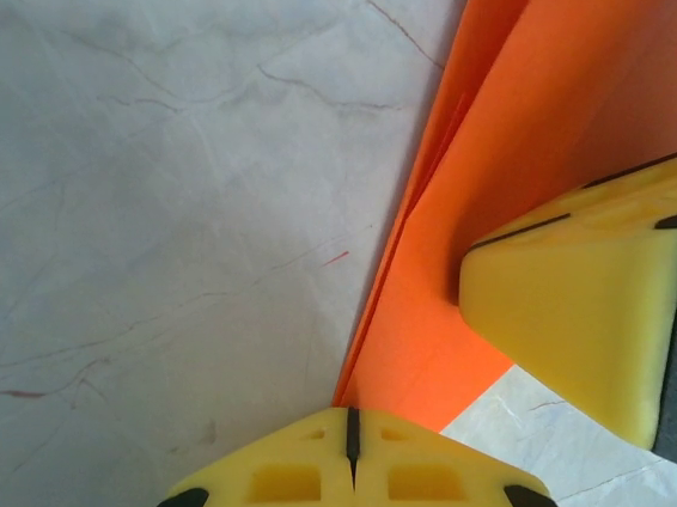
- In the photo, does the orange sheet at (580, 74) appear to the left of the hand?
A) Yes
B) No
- B) No
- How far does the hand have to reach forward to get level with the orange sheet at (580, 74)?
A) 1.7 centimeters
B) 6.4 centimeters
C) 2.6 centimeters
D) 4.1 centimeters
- D) 4.1 centimeters
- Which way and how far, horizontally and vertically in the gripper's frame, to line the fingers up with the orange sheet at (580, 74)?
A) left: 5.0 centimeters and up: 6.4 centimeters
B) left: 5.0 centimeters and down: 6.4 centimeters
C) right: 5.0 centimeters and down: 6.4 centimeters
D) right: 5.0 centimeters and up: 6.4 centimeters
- D) right: 5.0 centimeters and up: 6.4 centimeters
